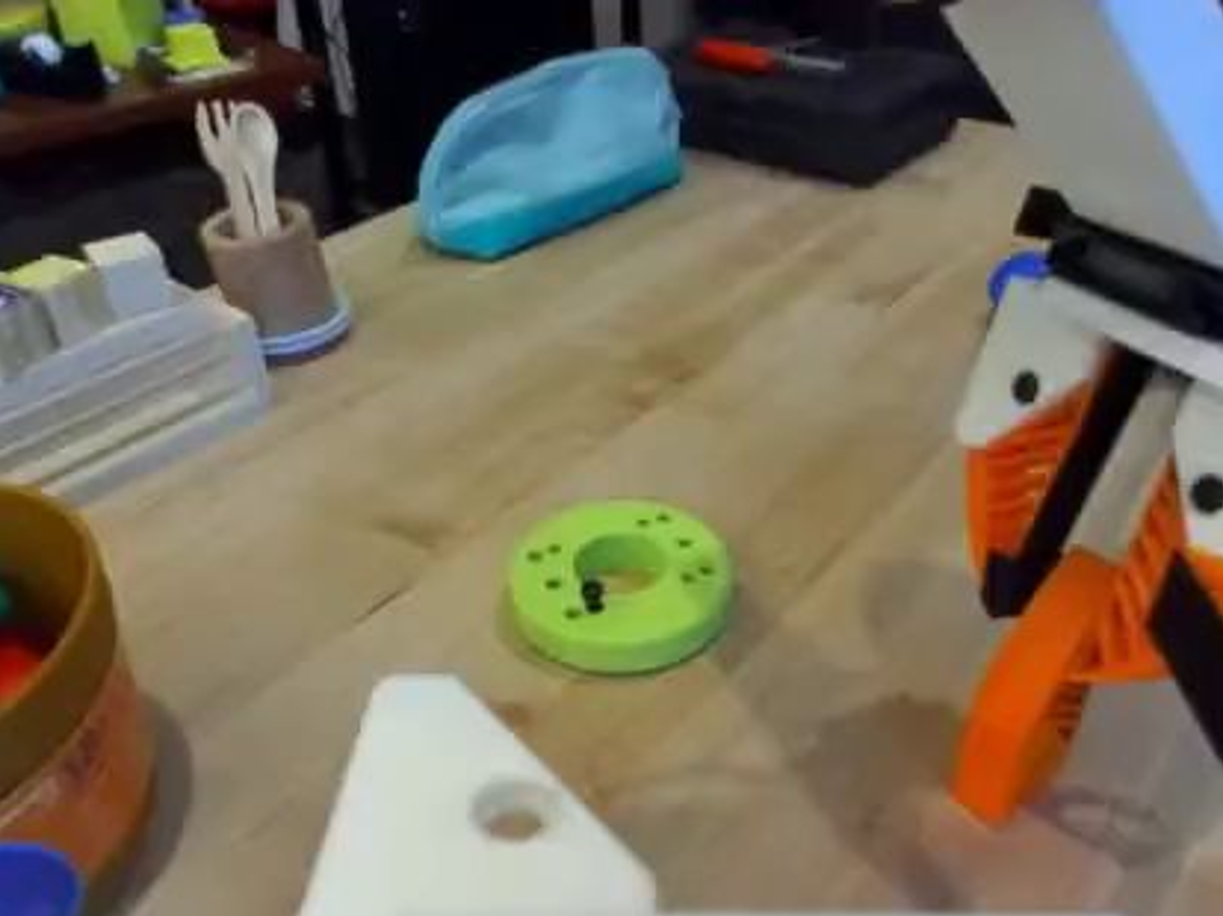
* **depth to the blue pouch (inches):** 28.2
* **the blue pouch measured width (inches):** 3.9
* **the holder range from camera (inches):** 22.5
